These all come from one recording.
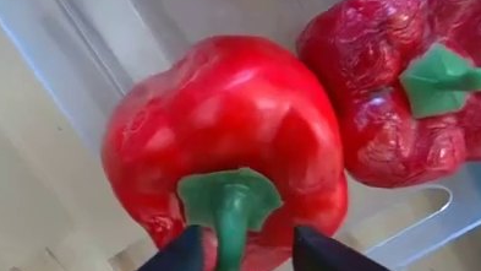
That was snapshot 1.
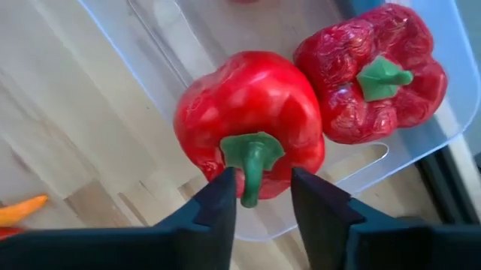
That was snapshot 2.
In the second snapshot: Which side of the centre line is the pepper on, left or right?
right
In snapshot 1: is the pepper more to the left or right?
right
